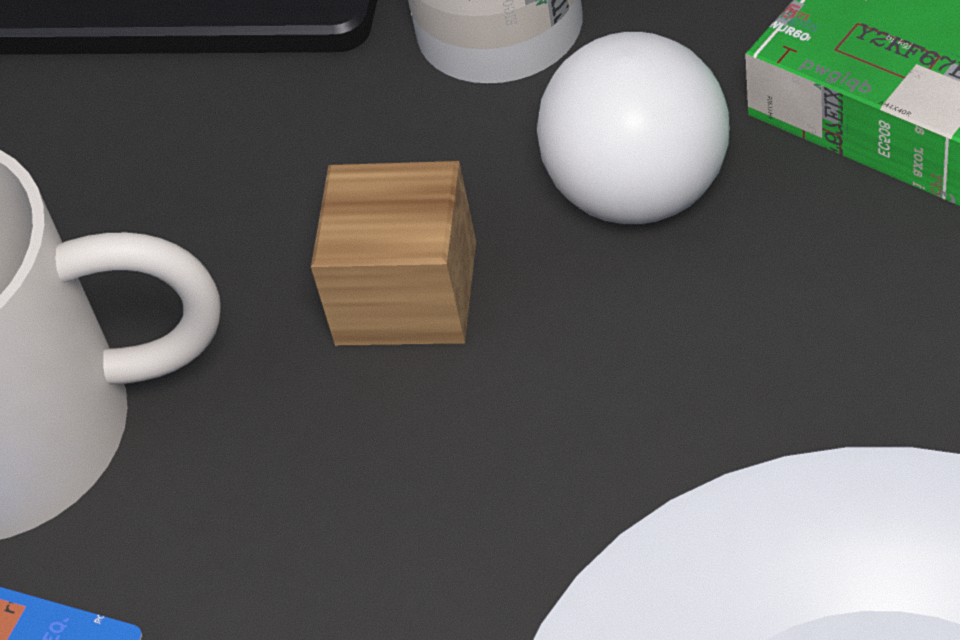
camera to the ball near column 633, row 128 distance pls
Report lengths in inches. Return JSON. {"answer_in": 22.5}
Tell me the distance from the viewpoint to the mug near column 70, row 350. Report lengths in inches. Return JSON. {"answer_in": 21.8}
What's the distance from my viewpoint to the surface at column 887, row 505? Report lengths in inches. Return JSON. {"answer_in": 20.7}
